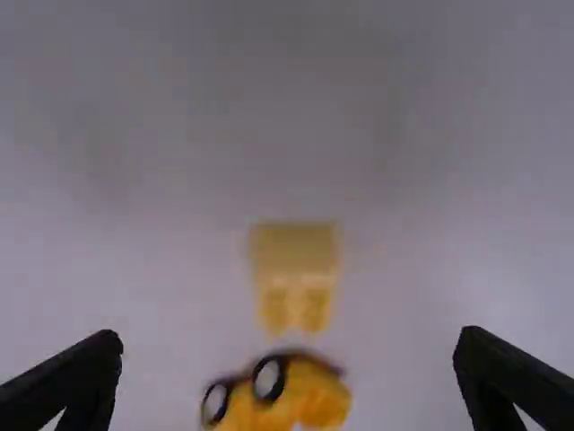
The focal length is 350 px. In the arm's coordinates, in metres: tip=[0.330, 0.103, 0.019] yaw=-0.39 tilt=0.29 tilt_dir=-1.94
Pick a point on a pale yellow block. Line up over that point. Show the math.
Pale yellow block: at (293, 255)
Spot straight below the gripper: (289, 212)
Gap right in the picture ≈ 0.001 m
Gap up in the picture ≈ -0.019 m
Picture right, in the arm's axes = (cos(yaw), sin(yaw)) = (cos(-0.39), sin(-0.39)) = (0.925, -0.380)
Picture up, in the arm's axes = (-sin(yaw), cos(yaw)) = (0.380, 0.925)
Move = gap right * picture right + gap up * picture up = 0.001 * (0.925, -0.380) + (-0.019) * (0.380, 0.925) = (-0.006, -0.018) m
New position = tip + move = (0.330, 0.103) + (-0.006, -0.018) = (0.324, 0.085) m
Length of the move = sqrt((-0.006)^2 + (-0.018)^2) = 0.019 m
Lined up to begin with (within 0.02 m)? 0.019 < 0.02, so yes
